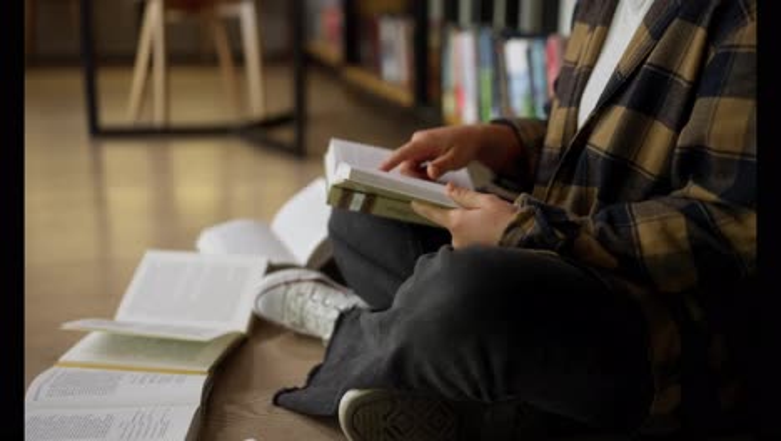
### Length of the book page at x=112, y=388?
0.22 meters

### Tell me if the white sneaker at x=304, y=301 is wider than 0.2 meters. Yes or no?
no

### What's the as-the-crow-flies distance from the white sneaker at x=304, y=301 to the book page at x=112, y=388?
0.32 meters

